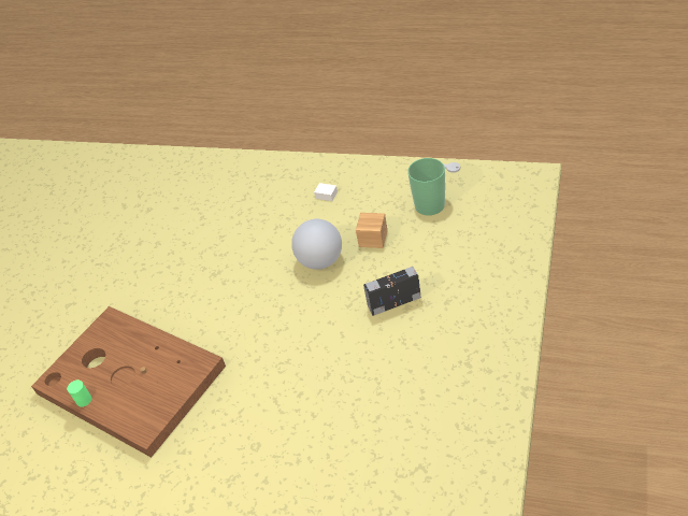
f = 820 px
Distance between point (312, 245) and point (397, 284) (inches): 5.4
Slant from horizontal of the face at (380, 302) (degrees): 90
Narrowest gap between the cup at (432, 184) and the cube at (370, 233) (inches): 2.2
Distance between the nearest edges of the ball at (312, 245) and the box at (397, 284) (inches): 3.2
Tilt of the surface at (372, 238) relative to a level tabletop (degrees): 90
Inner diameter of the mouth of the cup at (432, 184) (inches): 2.0
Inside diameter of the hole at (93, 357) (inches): 1.3
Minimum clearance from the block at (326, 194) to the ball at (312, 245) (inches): 3.8
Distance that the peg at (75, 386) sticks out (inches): 1.2
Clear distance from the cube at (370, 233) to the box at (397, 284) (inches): 3.7
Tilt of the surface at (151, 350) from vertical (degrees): 88
